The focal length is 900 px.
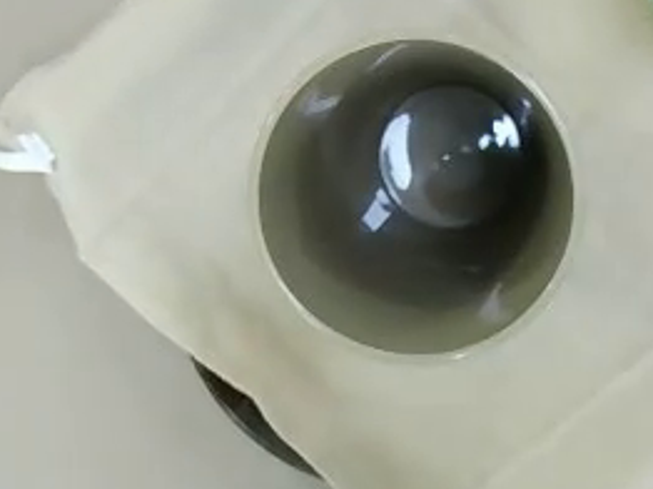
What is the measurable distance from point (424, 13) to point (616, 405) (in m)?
0.191

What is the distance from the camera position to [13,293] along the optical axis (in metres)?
0.440

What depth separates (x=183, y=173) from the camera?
0.406 meters

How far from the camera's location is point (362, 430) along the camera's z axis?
0.409 metres

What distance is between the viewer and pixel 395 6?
0.381 metres

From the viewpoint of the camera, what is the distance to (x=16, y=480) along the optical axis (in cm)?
45.8

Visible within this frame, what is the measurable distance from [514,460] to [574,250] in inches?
3.93

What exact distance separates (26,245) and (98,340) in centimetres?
5.9

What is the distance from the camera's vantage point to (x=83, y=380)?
1.444ft

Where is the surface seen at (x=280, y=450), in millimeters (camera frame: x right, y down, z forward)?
(-21, 90, 392)

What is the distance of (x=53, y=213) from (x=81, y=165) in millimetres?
35

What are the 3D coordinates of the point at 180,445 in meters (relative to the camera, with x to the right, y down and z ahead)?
(-0.073, 0.098, 0.437)

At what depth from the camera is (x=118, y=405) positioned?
439mm

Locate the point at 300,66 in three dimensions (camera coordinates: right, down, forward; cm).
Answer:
(-1.2, -7.8, 39.3)

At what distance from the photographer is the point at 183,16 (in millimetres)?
395

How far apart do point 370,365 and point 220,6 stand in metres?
0.173

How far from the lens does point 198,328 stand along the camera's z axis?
400 mm
